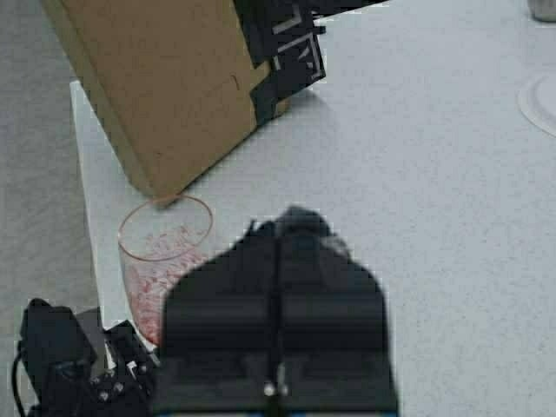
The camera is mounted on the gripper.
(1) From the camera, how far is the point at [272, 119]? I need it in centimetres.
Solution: 81.1
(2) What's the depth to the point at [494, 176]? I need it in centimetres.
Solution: 67.3
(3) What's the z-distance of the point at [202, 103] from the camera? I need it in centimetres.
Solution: 68.6
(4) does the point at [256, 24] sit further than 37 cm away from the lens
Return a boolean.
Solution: True
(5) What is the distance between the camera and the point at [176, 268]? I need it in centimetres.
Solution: 33.4
